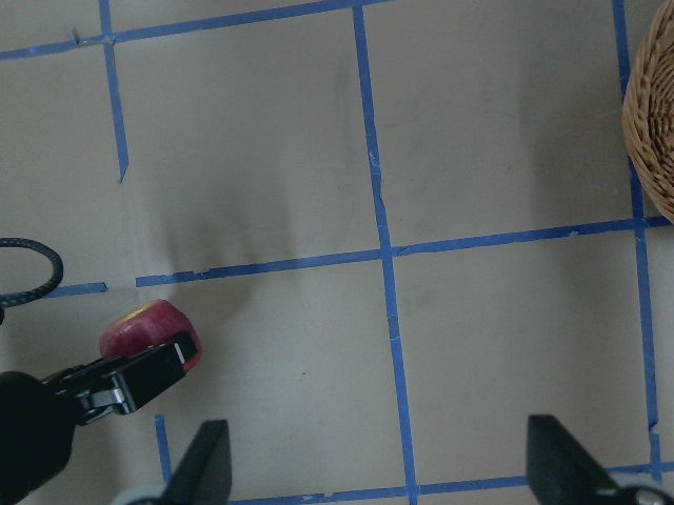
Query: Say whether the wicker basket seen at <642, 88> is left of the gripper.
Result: no
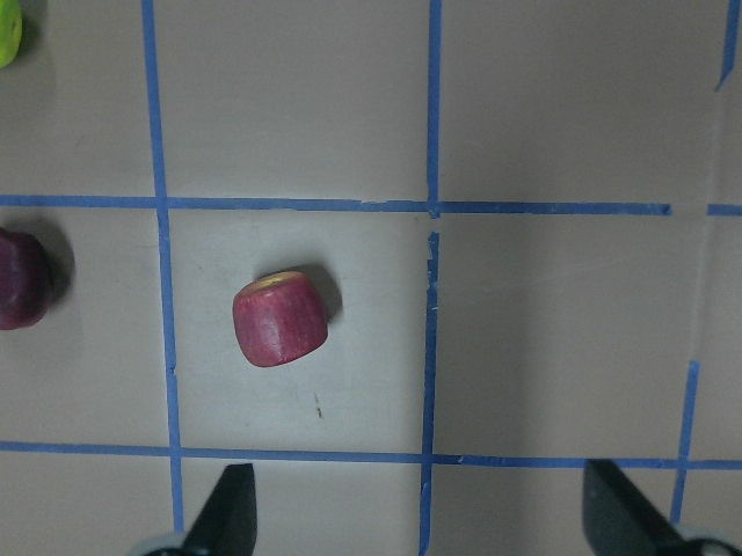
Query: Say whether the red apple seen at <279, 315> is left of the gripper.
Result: yes
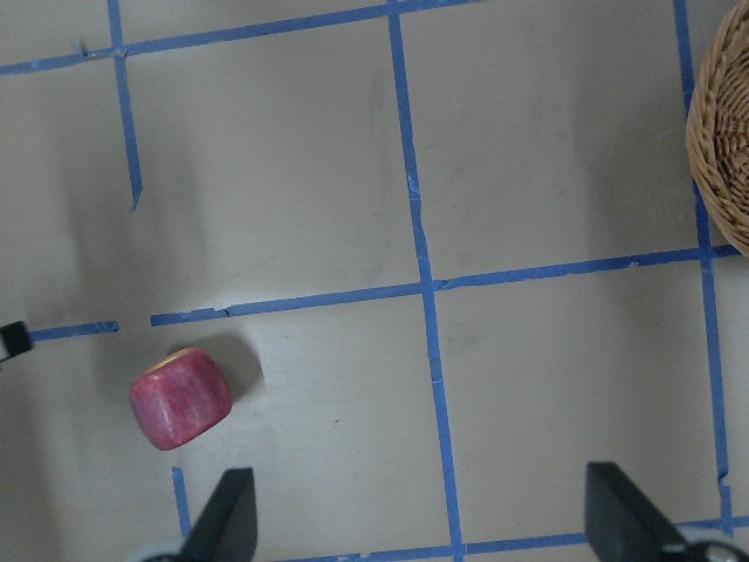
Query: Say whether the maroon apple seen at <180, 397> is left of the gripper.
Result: yes
